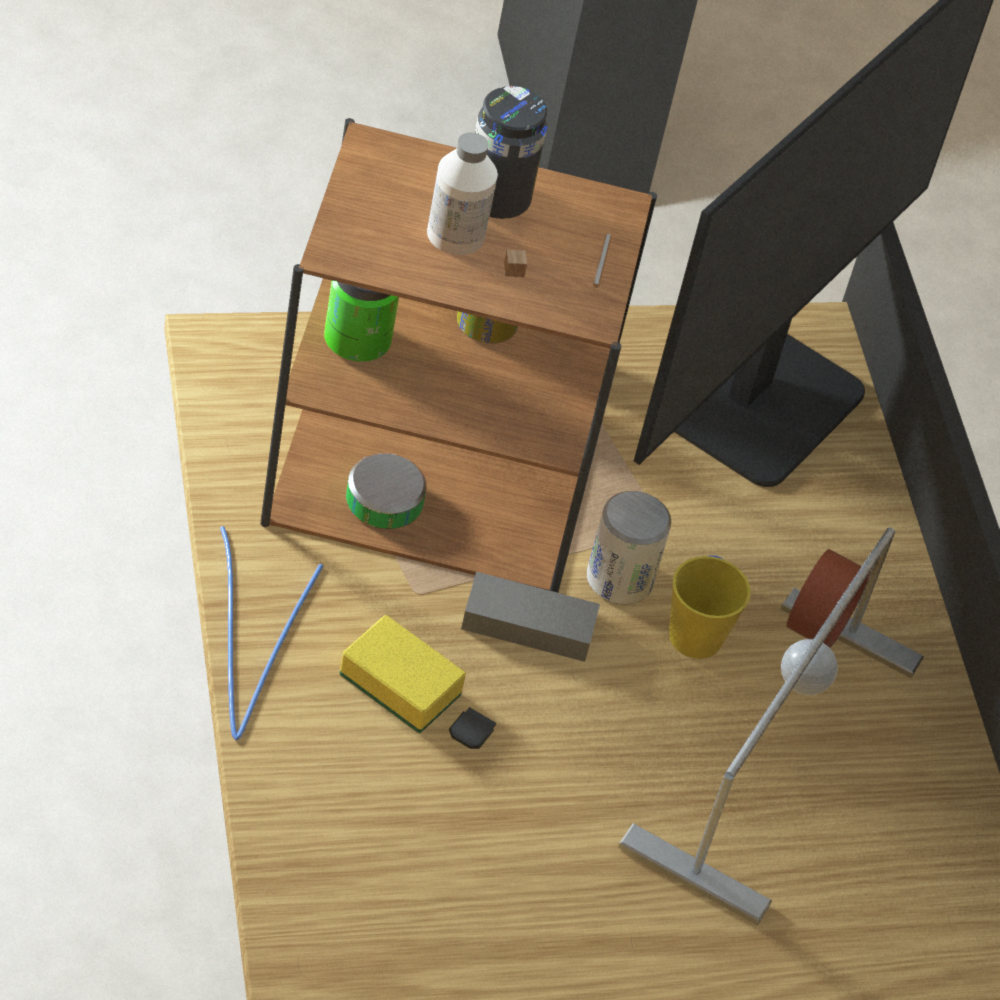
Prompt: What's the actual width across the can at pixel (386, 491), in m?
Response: approx. 0.08 m

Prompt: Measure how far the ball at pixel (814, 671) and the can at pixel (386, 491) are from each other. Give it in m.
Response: approx. 0.52 m

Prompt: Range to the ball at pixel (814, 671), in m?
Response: approx. 2.94 m

